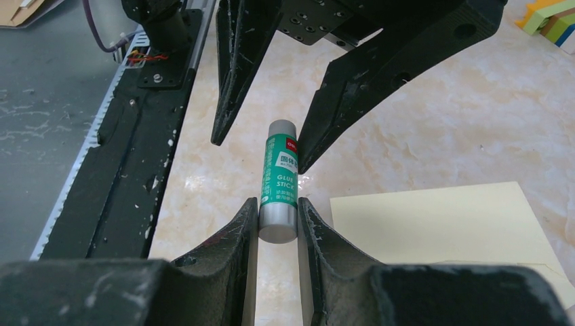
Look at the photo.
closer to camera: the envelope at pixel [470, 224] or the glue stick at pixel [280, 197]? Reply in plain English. Between the glue stick at pixel [280, 197] and the envelope at pixel [470, 224], the nearer to the camera turns out to be the glue stick.
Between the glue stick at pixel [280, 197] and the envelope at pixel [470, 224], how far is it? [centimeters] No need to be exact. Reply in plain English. The glue stick at pixel [280, 197] lies at a distance from the envelope at pixel [470, 224] of about 27 cm.
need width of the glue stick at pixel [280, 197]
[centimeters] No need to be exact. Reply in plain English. The glue stick at pixel [280, 197] is approximately 2 cm in width.
